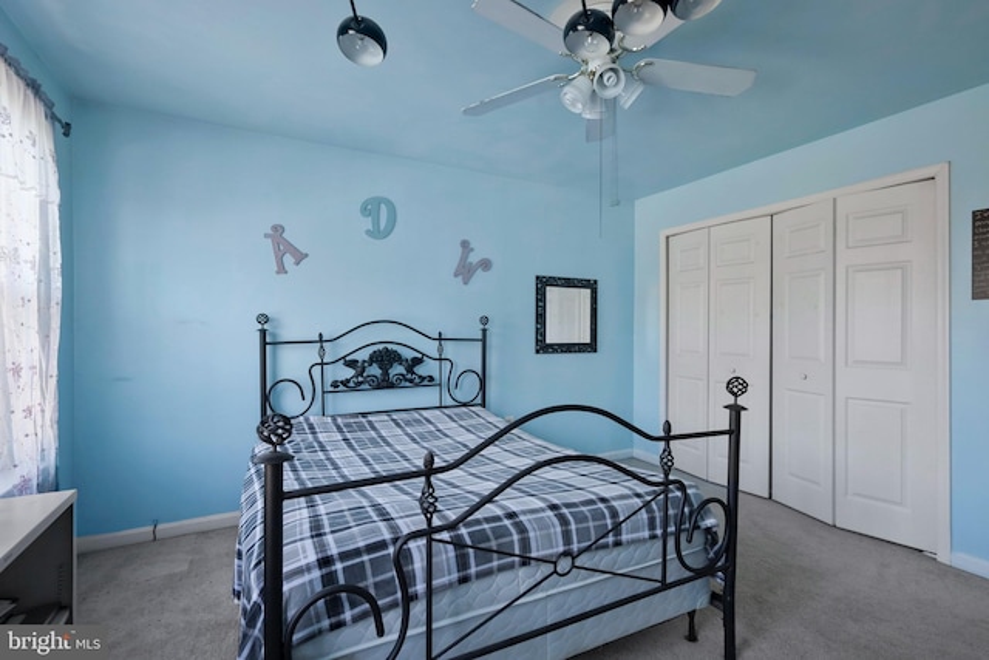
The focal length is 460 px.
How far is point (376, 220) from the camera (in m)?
3.186
